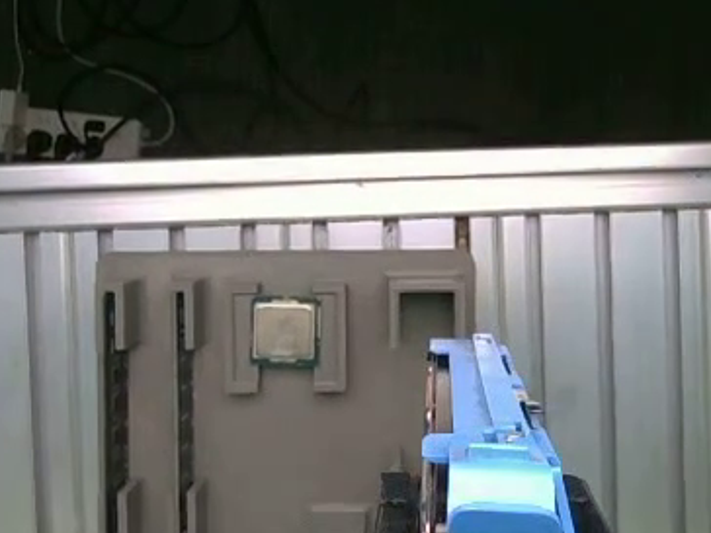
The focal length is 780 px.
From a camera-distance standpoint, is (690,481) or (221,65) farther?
(221,65)

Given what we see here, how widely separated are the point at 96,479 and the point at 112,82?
0.957 meters

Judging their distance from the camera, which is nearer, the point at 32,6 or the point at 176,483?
the point at 176,483

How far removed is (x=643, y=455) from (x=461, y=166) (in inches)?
7.74

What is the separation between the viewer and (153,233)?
44.3cm

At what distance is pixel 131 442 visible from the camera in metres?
0.443

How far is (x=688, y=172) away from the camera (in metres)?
0.422

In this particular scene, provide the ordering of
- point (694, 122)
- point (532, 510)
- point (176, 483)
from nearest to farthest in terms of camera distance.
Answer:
1. point (532, 510)
2. point (176, 483)
3. point (694, 122)

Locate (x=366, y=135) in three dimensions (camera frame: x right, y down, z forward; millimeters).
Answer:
(19, -215, 1259)

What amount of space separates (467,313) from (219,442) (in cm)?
15.3

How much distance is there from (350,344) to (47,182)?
0.191 m

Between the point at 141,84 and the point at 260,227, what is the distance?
3.054ft

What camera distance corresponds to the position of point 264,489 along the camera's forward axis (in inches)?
17.44

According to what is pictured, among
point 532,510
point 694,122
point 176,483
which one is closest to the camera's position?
point 532,510

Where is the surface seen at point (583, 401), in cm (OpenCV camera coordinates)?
(13.0, 7.7, 43.8)

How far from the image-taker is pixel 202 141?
1.280 meters

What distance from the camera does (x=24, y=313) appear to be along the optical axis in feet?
1.483

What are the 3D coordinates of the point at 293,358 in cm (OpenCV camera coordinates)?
(-3.2, 4.9, 42.4)

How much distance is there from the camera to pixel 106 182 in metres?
0.443

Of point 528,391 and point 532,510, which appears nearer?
point 532,510

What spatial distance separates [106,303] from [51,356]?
63mm

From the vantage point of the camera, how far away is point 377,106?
125.3 centimetres

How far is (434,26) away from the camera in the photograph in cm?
123.5
